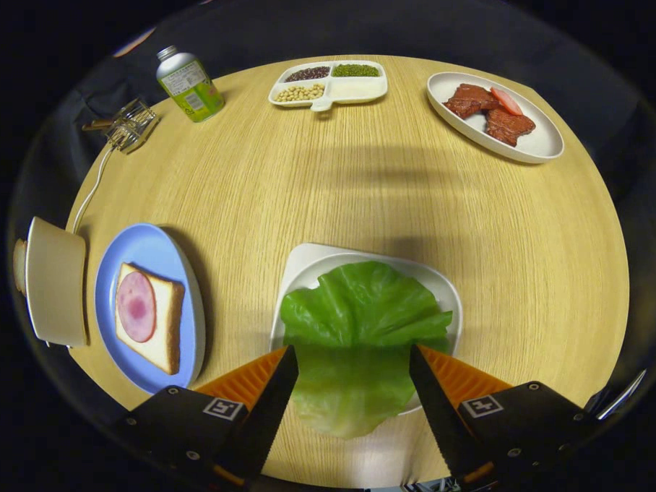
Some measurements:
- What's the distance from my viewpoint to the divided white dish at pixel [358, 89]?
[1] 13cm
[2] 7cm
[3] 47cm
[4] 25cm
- 4
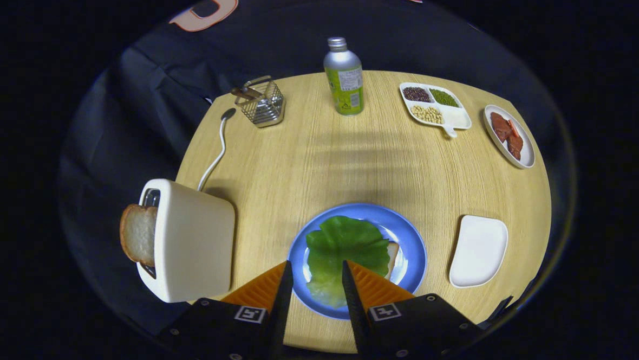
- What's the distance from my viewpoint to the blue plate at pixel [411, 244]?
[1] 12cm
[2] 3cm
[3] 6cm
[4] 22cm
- 4
